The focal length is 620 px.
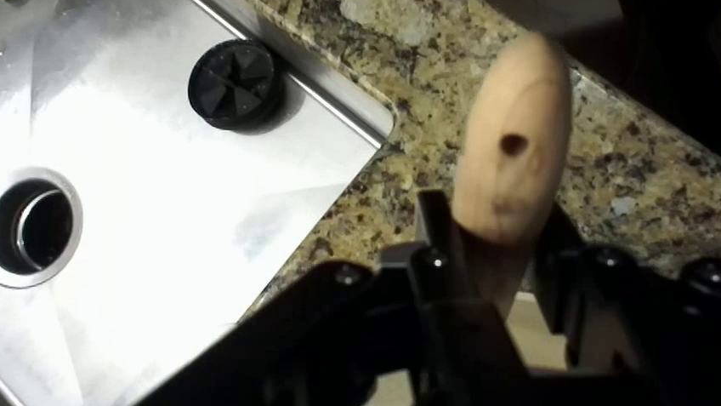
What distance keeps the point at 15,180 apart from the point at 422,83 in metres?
0.44

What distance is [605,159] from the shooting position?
35.1 centimetres

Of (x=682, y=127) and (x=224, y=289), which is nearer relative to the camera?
(x=224, y=289)

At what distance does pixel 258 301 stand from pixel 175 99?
0.28 metres

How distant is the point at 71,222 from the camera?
0.59 metres

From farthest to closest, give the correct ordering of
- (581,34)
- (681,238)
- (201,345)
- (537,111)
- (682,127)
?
(581,34), (682,127), (201,345), (681,238), (537,111)

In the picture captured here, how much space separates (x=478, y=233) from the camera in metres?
0.15

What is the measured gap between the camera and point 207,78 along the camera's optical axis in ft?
1.81

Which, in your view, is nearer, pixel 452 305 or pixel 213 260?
pixel 452 305

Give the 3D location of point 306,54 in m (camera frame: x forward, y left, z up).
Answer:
(0.428, 0.037, 0.103)

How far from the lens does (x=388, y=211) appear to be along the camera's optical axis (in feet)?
1.21

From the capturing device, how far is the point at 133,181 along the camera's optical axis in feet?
1.92

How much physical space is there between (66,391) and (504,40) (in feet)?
1.54

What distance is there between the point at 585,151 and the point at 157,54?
420 mm

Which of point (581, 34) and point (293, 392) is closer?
point (293, 392)

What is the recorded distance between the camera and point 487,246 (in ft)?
0.49

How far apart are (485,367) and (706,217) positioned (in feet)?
0.98

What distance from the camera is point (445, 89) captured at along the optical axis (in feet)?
1.23

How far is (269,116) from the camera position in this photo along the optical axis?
0.57 meters

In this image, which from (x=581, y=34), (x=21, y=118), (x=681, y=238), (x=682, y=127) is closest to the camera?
(x=681, y=238)

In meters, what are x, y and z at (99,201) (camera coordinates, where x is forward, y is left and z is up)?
(0.588, 0.243, 0.002)

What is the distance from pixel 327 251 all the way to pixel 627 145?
0.18 meters

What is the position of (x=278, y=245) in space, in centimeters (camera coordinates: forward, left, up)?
(54.8, 7.1, -3.7)
